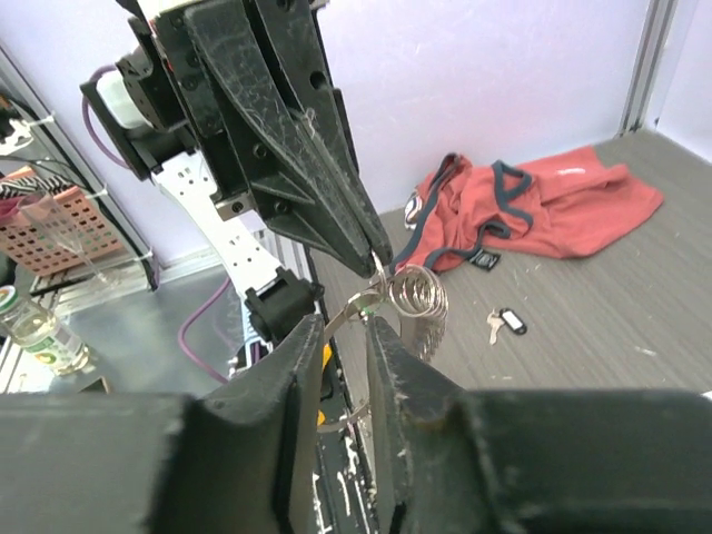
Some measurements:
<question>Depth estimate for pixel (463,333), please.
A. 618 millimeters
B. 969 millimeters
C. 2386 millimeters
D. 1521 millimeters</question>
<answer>A.</answer>
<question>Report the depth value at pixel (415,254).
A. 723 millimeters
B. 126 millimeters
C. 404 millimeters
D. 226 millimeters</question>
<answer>A.</answer>
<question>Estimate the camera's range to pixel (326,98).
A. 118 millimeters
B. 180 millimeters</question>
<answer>B.</answer>
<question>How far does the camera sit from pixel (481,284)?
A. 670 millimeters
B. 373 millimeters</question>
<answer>A.</answer>
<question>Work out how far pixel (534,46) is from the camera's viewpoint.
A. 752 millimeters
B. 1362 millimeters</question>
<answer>A.</answer>
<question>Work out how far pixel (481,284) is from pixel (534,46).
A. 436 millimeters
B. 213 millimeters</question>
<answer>A.</answer>
